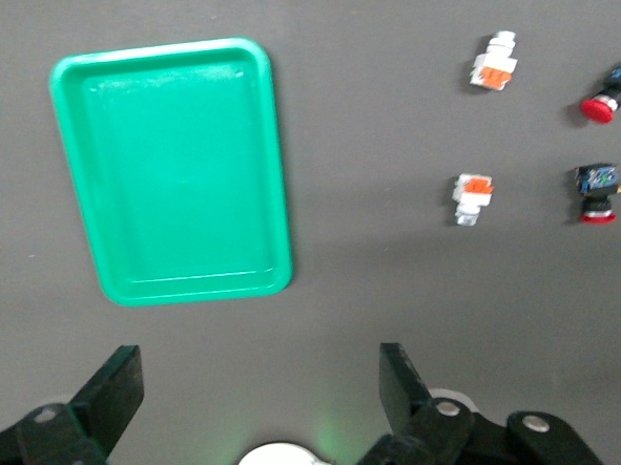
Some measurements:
> Should the end effector go left or right so it's aligned with the green tray near column 169, row 126?
Left.
> Find how much the green tray near column 169, row 126 is above or below the end effector axis, per the wrist camera.
5.8 in up.
> How much further along its pointing direction must the tool tip go to reach the level of the green tray near column 169, row 126?
~14.7 in.
